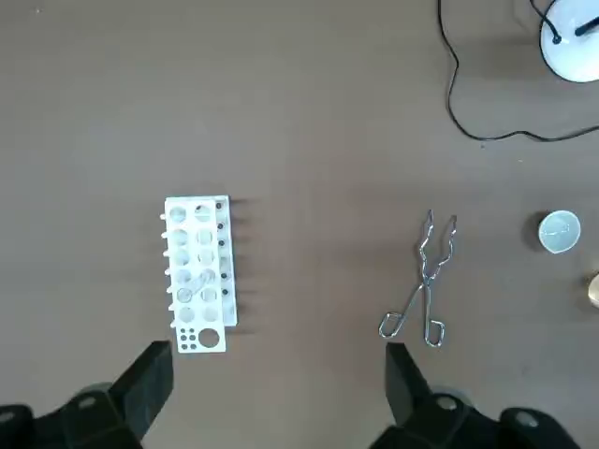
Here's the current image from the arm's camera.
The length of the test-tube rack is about 223 mm.
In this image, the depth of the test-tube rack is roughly 508 mm.
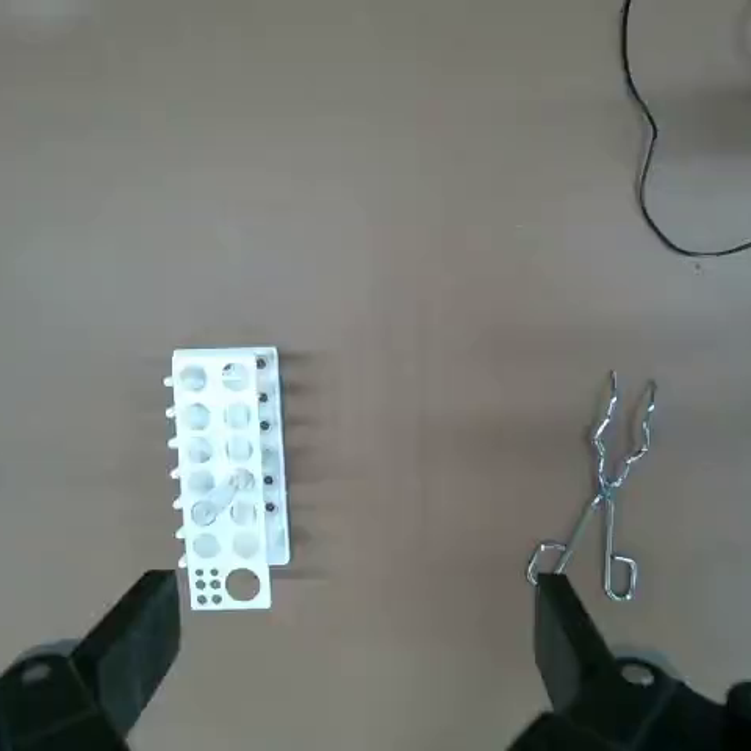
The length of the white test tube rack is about 224 mm.
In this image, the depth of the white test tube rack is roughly 510 mm.
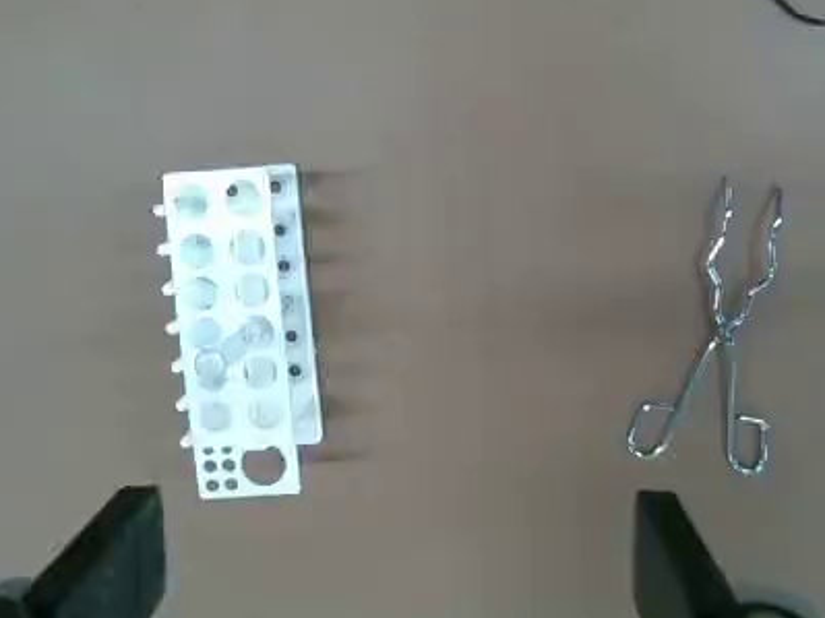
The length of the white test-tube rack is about 220 mm.
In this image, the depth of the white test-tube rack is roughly 531 mm.
